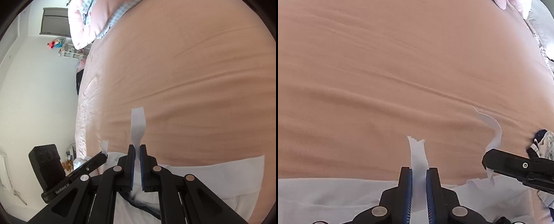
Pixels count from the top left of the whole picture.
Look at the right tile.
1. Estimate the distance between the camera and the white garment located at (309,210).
0.120 metres
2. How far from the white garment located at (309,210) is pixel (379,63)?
0.165 metres
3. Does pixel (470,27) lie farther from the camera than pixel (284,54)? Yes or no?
yes
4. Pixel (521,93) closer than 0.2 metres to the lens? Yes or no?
no
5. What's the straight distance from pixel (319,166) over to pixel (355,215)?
0.049 metres
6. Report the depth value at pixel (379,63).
0.216 metres
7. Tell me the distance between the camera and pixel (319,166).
0.142 metres
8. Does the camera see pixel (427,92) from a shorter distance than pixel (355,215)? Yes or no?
no
